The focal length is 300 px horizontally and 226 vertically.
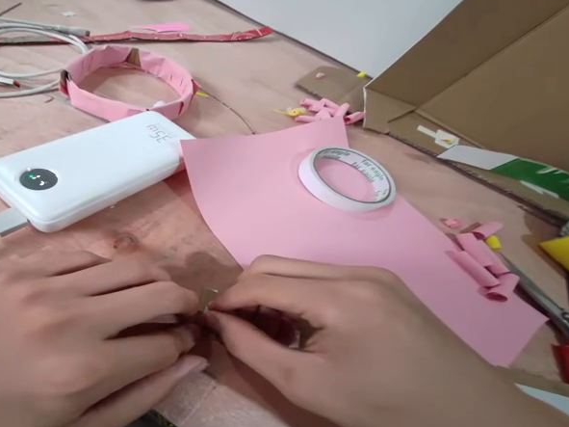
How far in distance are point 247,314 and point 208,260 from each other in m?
0.052

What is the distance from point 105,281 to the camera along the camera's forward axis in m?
0.117

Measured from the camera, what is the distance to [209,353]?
165mm

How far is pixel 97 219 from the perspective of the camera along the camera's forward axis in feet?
0.587

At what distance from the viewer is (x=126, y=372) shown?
9.8cm

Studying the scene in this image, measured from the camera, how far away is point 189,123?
11.10 inches

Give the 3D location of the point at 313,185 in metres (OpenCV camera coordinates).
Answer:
(0.022, -0.033, 0.302)

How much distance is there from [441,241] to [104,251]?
1.010ft

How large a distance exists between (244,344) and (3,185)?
0.574 ft

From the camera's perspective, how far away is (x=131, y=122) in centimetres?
20.8

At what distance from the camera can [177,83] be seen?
297 mm

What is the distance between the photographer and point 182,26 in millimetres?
389

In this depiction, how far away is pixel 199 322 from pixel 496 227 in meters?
0.337

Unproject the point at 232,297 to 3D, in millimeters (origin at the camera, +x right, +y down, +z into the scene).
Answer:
(-26, 59, 160)

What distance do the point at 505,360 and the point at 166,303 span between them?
0.276 metres

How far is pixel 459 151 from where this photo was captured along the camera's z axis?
43.0 cm

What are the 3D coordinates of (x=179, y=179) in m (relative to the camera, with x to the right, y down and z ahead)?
(-0.082, -0.036, 0.235)

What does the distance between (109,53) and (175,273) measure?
0.283 m
